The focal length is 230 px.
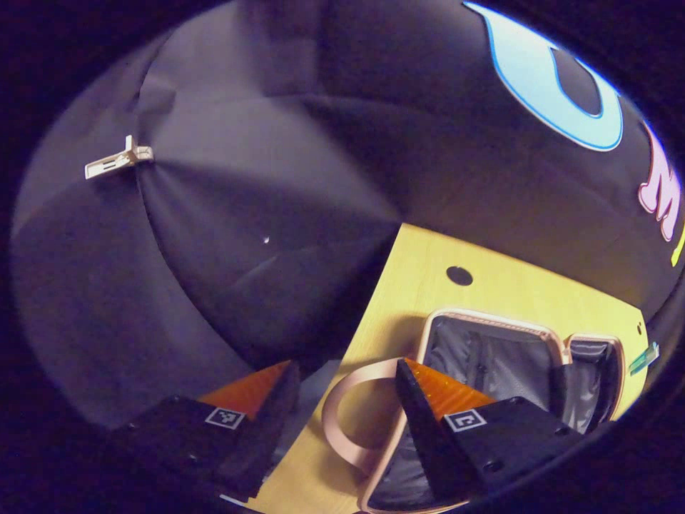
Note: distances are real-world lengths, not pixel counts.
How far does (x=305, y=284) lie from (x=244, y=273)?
0.431ft

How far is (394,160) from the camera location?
336 mm

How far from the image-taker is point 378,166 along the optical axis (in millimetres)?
355

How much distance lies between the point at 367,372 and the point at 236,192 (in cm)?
30.9

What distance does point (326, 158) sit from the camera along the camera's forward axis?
13.19 inches

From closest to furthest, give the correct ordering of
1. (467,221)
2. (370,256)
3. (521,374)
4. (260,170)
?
(521,374), (260,170), (467,221), (370,256)

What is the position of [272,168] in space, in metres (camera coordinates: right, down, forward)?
(-0.106, -0.150, 0.308)

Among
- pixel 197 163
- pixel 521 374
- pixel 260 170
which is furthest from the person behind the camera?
pixel 260 170

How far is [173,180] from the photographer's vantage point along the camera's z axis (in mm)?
223

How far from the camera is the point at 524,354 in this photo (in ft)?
0.651

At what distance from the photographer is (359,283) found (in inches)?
19.91

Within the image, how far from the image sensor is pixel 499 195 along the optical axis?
0.319 metres

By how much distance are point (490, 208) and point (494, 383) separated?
1.084 feet

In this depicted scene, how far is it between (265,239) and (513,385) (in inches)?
17.48

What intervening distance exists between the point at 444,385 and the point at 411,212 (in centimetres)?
39.4

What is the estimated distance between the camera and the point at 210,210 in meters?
0.284

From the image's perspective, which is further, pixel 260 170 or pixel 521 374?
pixel 260 170

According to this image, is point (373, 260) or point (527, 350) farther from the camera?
point (373, 260)

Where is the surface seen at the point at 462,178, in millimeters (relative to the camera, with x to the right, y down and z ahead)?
(200, -150, 325)

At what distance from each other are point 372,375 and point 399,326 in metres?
0.150

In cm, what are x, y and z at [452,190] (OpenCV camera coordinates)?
(19.3, -13.4, 35.3)

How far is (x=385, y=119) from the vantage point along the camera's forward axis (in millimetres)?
276
